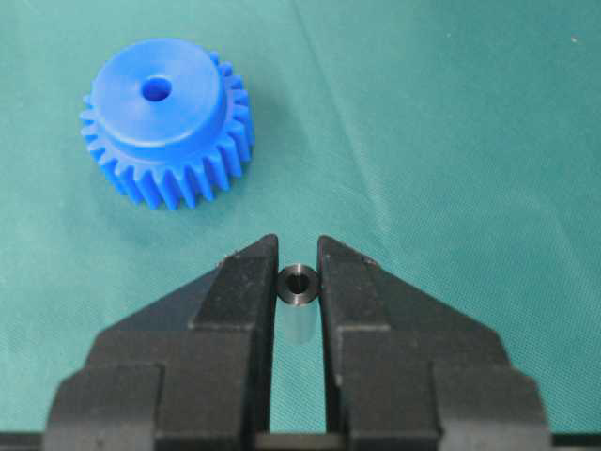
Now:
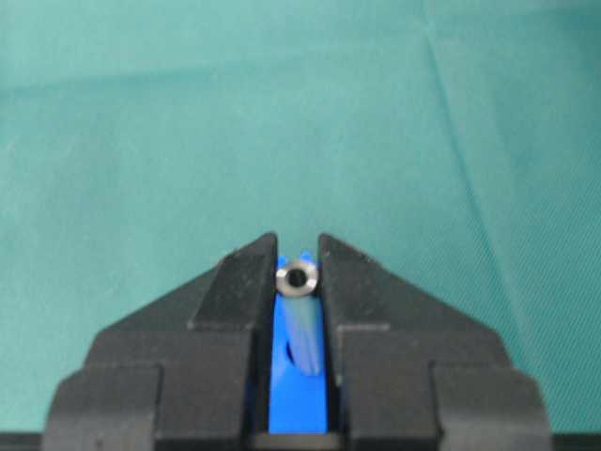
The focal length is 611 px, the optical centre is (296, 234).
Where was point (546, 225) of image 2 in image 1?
[354, 21]
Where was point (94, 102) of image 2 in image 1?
out of view
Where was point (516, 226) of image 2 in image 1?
[332, 25]
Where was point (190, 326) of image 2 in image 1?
on the gripper
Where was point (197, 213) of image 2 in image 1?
[83, 44]
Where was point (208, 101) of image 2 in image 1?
out of view
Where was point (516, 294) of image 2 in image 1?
[332, 70]
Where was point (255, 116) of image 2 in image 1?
out of view
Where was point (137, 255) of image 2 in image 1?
[37, 77]
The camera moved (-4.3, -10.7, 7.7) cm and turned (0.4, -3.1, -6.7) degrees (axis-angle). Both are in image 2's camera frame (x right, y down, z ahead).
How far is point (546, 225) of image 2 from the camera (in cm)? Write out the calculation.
Match in image 1: (354, 21)
Lens distortion: small
Corrected for the turn = (354, 21) rotated by (-0.4, 3.1, 6.7) degrees = (412, 34)
Shift in y = 34 - 225 = -191 px
Pixels from centre = 34 - 234 = -200 px
Depth = (focal length * move down - pixels from centre * move ahead) / shift = (611 * (-10.7) - (-200) * 7.7) / (-191) = (-6537.7 - (-1540)) / (-191) = -4997.7 / (-191) = 26.2 cm
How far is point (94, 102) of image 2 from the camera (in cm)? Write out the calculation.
Match in image 1: out of view, so can't triangulate
Estimated depth: about 29.8 cm
